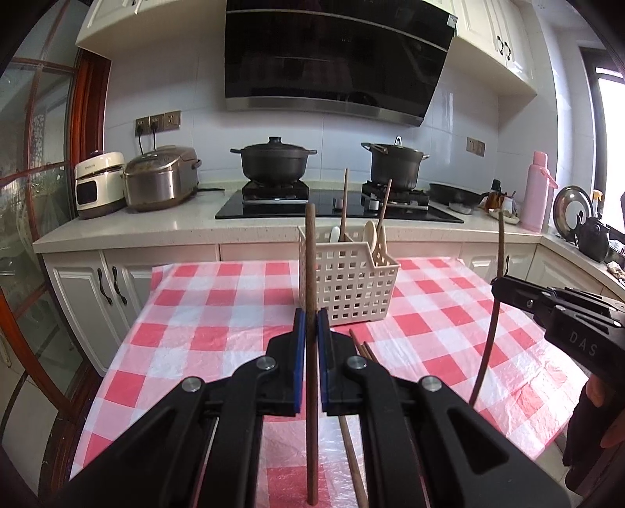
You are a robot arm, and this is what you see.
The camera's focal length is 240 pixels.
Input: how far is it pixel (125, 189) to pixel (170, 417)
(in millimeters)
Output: 883 mm.
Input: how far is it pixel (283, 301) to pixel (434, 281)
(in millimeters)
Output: 367 mm.
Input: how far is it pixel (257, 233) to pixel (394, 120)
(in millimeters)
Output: 876 mm.
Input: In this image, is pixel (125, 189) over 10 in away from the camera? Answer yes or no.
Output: Yes.
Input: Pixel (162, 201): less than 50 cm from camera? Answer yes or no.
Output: No.
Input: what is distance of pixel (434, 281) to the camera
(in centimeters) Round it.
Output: 53 cm.
